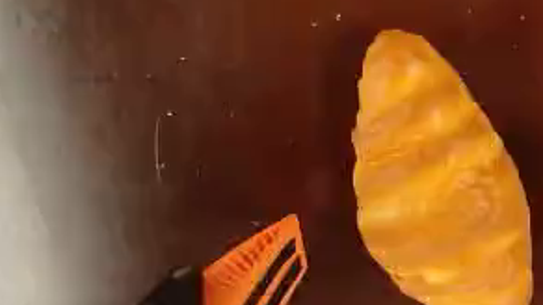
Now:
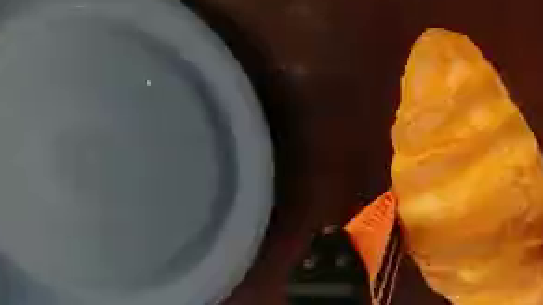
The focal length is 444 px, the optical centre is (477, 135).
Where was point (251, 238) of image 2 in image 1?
out of view
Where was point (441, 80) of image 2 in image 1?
moved
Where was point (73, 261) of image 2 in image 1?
out of view
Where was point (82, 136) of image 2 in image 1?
out of view
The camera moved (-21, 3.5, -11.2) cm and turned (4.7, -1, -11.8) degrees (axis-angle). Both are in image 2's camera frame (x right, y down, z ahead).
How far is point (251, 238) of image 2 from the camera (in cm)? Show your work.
Match in image 1: out of view, so can't triangulate
Depth by eye ≈ 29.3 cm
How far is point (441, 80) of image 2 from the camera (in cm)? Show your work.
Match in image 1: it moved, so can't triangulate
Depth by eye ≈ 16.2 cm
